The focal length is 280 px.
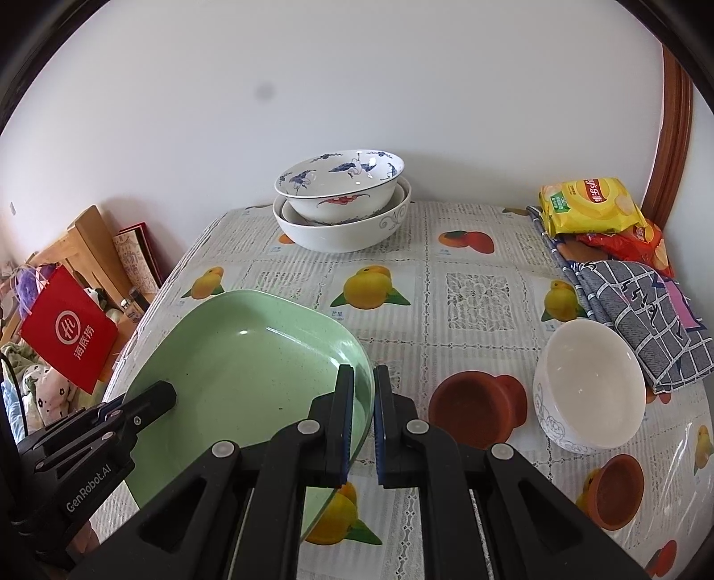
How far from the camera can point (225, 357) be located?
163mm

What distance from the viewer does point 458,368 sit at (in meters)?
0.246

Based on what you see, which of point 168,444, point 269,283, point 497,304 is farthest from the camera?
point 269,283

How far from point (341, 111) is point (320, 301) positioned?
1.051 feet

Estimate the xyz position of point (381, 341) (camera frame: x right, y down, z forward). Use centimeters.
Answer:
(1.9, 3.7, 27.6)

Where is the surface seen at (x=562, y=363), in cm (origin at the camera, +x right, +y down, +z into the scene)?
(18.1, 5.4, 19.8)

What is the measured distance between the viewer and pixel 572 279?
0.289 m

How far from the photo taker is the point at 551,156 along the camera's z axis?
357mm

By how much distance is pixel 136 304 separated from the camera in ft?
1.728

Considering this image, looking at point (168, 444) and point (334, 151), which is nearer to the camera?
point (168, 444)

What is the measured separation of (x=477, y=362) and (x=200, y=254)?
0.460 metres

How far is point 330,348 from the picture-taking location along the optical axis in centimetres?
14.6

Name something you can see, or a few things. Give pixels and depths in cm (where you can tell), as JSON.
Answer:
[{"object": "white bowl", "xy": [589, 388], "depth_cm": 20.2}, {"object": "checked cloth", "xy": [643, 321]}]

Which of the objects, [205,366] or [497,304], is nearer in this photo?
[205,366]

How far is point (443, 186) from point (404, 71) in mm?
219

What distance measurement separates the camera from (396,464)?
6.7cm

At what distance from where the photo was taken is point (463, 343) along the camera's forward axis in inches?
10.36

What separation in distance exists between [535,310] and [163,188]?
0.769 meters
